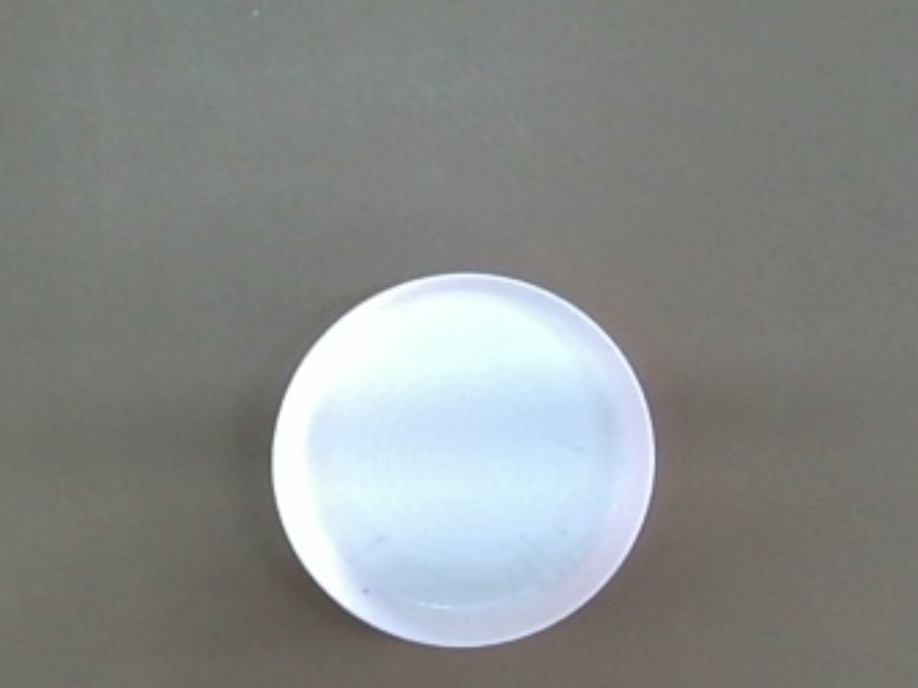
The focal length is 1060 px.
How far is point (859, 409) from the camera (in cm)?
53.2
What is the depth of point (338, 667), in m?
0.555
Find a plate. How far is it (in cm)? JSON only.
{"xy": [467, 426], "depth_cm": 52.7}
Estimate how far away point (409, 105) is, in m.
0.499
